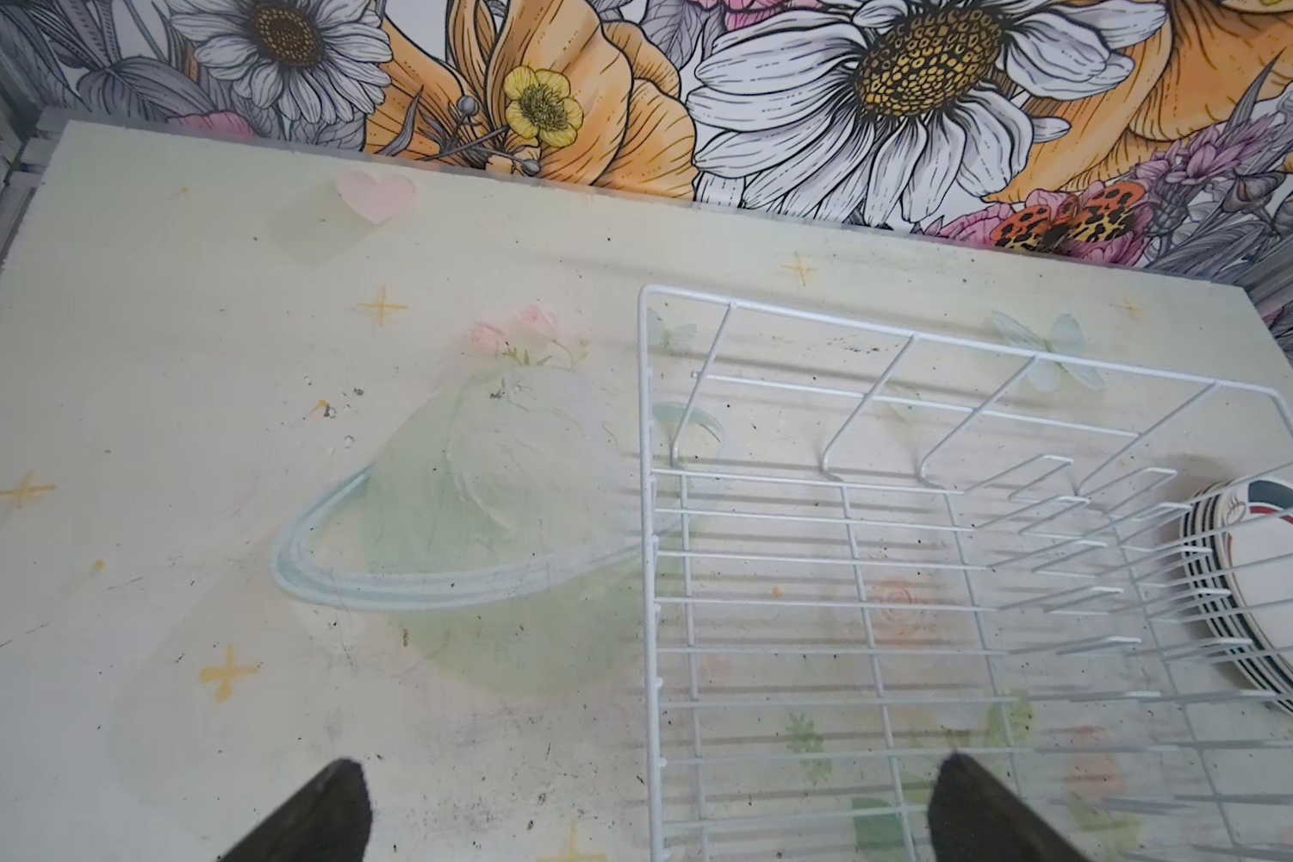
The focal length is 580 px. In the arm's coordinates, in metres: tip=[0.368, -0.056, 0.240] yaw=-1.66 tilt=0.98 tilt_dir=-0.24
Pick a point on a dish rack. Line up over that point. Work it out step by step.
Dish rack: at (918, 549)
Spot straight below the gripper: (543, 800)
Offset right in the image ≈ 0.246 m
Offset up in the image ≈ 0.142 m
Image right, in the arm's axes = (cos(yaw), sin(yaw)) = (cos(-1.66), sin(-1.66)) = (-0.089, -0.996)
Image up, in the arm's axes = (-sin(yaw), cos(yaw)) = (0.996, -0.089)
Move = offset right × image right + offset up × image up = 0.246 × (-0.089, -0.996) + 0.142 × (0.996, -0.089) = (0.120, -0.258) m
Target = tip + move = (0.368, -0.056) + (0.120, -0.258) = (0.488, -0.314) m
Length of the move = √(0.120² + (-0.258)²) = 0.285 m
Lined up to begin with (within 0.02 m)? 0.285 ≥ 0.02, so no
